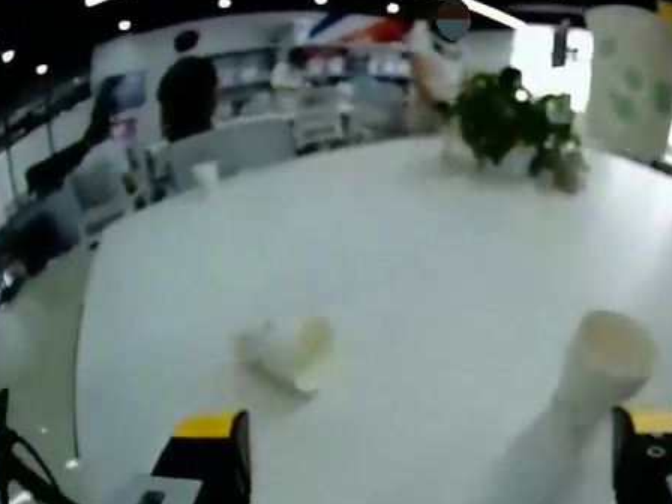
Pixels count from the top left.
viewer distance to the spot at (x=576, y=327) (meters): 0.30
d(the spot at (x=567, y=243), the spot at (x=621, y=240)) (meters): 0.16
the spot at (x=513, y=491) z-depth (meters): 0.17
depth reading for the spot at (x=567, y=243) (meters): 0.48
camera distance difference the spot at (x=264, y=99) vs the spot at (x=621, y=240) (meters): 4.34
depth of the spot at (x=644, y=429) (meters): 0.05
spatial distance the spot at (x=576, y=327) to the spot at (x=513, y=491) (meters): 0.24
